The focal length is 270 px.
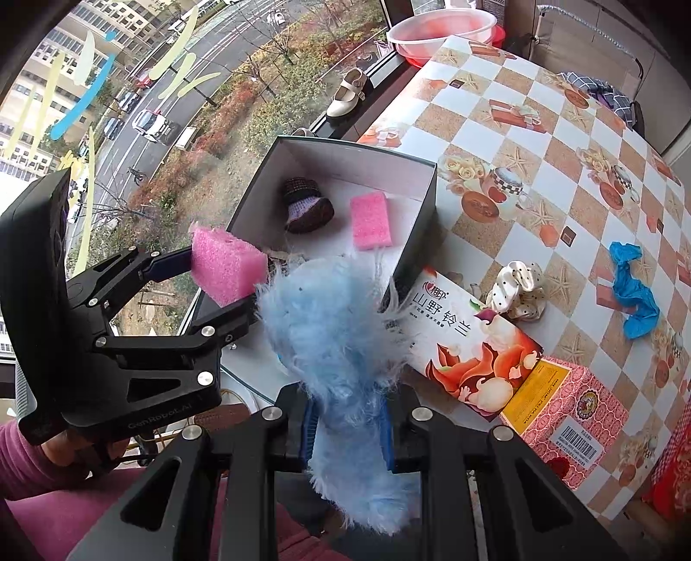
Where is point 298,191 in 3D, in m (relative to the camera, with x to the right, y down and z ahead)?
(-0.065, -0.135, 0.325)

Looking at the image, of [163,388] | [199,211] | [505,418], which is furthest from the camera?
[199,211]

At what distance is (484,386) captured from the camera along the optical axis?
0.723ft

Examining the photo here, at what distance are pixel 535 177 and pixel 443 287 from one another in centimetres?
23.4

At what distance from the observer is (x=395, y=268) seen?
0.23 metres

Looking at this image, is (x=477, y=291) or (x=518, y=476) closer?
(x=518, y=476)

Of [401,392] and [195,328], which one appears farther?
[195,328]

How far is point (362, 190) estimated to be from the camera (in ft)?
1.15

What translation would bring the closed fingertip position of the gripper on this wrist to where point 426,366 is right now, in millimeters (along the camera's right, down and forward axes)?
(74, 32, 113)

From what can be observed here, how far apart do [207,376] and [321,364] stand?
2.05 inches

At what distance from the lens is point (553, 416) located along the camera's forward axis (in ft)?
0.43

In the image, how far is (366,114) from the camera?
0.85 metres

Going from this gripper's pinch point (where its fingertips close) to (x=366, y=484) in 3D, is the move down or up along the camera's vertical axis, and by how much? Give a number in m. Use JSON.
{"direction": "down", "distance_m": 0.047}

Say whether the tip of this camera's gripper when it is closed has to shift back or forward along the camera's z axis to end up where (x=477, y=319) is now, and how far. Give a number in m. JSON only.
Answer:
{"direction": "forward", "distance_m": 0.102}

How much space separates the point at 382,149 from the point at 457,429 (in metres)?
0.26

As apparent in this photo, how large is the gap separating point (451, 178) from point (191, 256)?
32.1cm

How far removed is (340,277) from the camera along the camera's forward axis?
9.9 cm

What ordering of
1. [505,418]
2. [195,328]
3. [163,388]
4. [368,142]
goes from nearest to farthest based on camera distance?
[163,388]
[195,328]
[505,418]
[368,142]

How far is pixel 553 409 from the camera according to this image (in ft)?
0.44

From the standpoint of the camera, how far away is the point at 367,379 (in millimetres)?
93

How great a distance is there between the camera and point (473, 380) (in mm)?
225

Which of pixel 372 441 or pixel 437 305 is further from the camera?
pixel 437 305

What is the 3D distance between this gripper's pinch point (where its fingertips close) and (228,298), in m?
0.08

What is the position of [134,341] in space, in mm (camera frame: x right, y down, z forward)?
(-104, 23, 98)

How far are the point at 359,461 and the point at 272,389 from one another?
0.662ft

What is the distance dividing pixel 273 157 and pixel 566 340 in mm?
441

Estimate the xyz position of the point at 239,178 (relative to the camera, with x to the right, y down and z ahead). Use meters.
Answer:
(-0.829, -0.881, 1.761)
